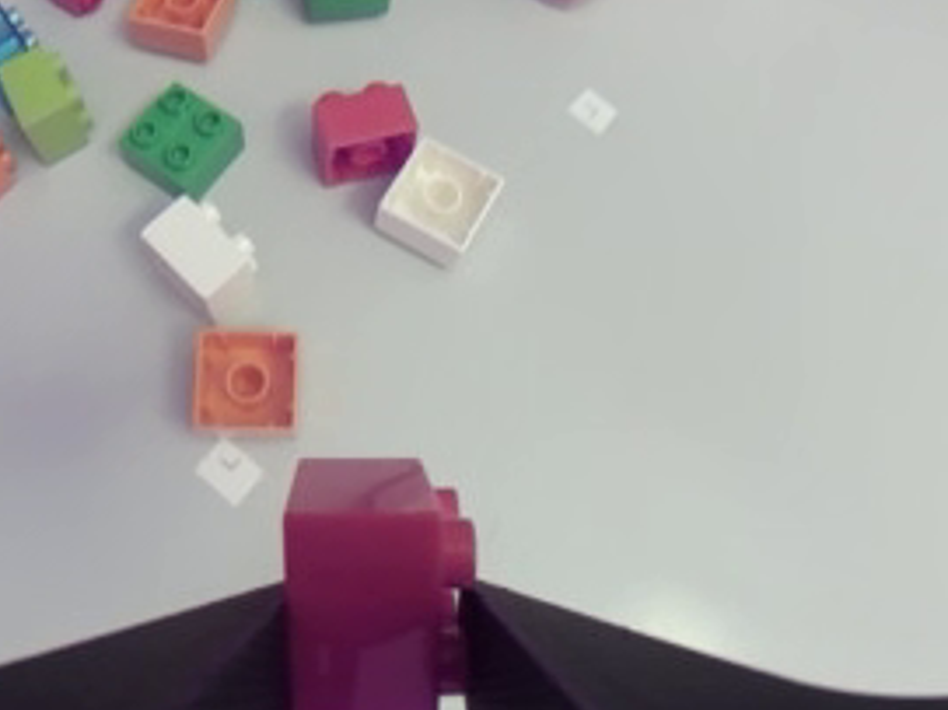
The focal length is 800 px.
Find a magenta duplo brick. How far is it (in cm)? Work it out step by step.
Pixel: (372, 603)
Edge pixels: (285, 599), (456, 599)
Span in pixels = 456 - 285 = 171 px
True span ≈ 2.1 cm
Distance = focal length · true span / span in pixels = 800 · 2.1 / 171 = 9.8 cm
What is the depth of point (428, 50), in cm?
29.4
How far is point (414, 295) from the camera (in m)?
0.274
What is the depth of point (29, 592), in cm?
24.2
